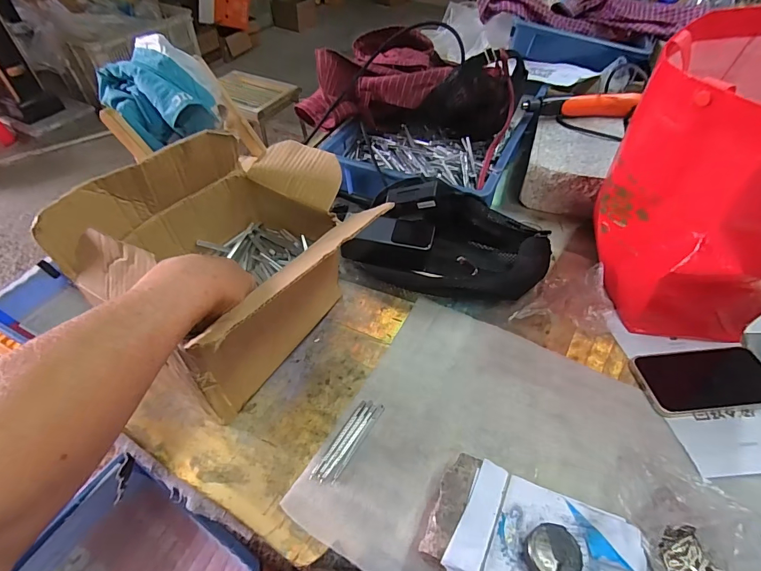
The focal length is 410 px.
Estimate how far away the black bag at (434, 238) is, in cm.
57.6
